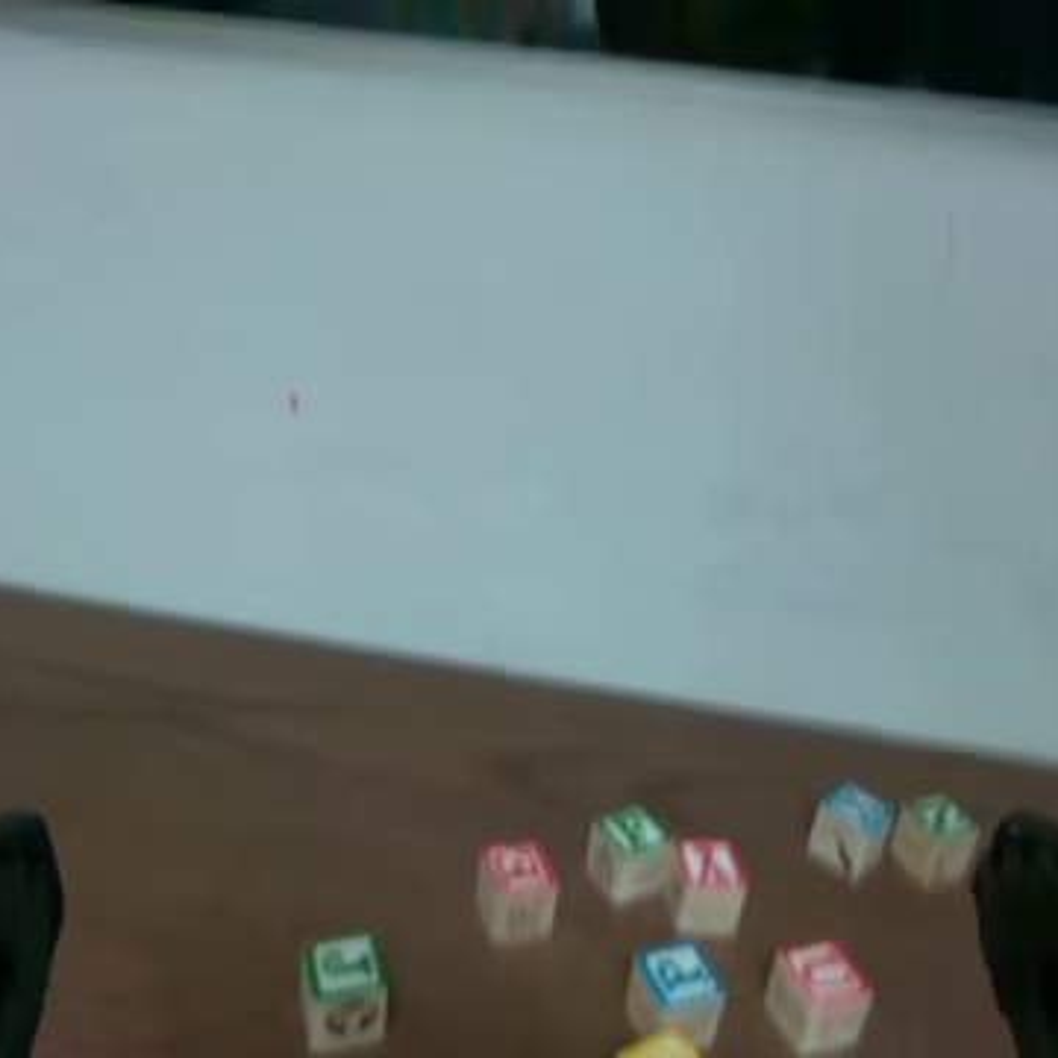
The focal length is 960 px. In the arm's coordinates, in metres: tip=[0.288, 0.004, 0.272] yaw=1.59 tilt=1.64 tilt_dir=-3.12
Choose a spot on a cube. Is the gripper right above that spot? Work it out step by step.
Cube: pixel (515, 865)
Spot straight below the gripper: below the picture
Gap right in the picture ≈ 0.035 m
Gap up in the picture ≈ 0.276 m
Picture right, in the arm's axes = (cos(yaw), sin(yaw)) = (cos(1.59), sin(1.59)) = (-0.019, 1.000)
Picture up, in the arm's axes = (-sin(yaw), cos(yaw)) = (-1.000, -0.019)
Move = gap right × picture right + gap up × picture up = 0.035 × (-0.019, 1.000) + 0.276 × (-1.000, -0.019) = (-0.277, 0.030) m
Target = tip + move = (0.288, 0.004) + (-0.277, 0.030) = (0.011, 0.034) m
Distance to move = √((-0.277)² + 0.030²) = 0.279 m
Lined up (within 0.02 m)? 0.279 ≥ 0.02, so no
